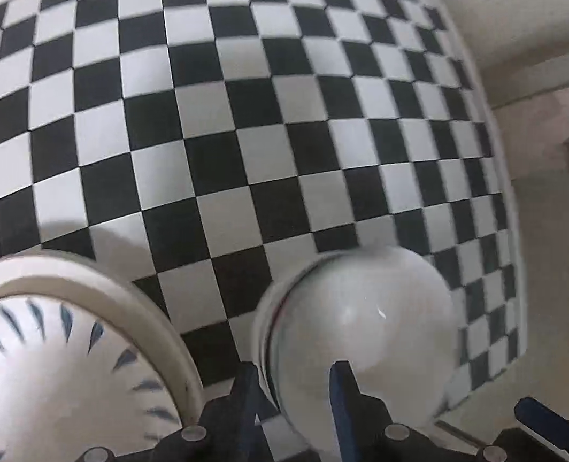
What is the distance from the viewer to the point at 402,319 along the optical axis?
0.596 feet

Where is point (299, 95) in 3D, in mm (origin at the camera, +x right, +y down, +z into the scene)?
(12, -115, 263)

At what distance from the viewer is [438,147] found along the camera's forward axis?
1.033 ft

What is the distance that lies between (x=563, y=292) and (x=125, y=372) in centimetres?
62.6

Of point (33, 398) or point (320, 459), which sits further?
point (320, 459)

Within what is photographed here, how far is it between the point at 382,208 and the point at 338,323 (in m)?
0.150

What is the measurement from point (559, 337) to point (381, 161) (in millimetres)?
494

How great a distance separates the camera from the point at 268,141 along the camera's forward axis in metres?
0.250

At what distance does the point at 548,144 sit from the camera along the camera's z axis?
38.7 cm

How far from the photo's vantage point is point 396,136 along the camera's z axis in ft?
0.969

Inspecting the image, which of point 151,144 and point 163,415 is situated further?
point 151,144

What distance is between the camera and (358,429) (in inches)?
2.88

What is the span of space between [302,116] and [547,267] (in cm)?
49.7

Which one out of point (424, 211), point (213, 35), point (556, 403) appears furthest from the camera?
point (556, 403)

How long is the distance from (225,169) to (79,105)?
0.418 feet

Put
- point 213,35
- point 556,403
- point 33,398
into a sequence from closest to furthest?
point 33,398, point 213,35, point 556,403

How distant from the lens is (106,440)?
0.562 feet

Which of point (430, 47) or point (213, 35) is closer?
point (213, 35)

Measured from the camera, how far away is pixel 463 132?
0.333 metres

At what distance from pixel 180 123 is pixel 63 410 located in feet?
0.731

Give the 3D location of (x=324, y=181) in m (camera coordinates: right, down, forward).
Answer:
(0.032, -0.040, 0.265)

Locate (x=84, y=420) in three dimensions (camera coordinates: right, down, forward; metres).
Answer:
(-0.142, 0.124, 0.170)

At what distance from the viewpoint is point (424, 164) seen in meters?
0.306
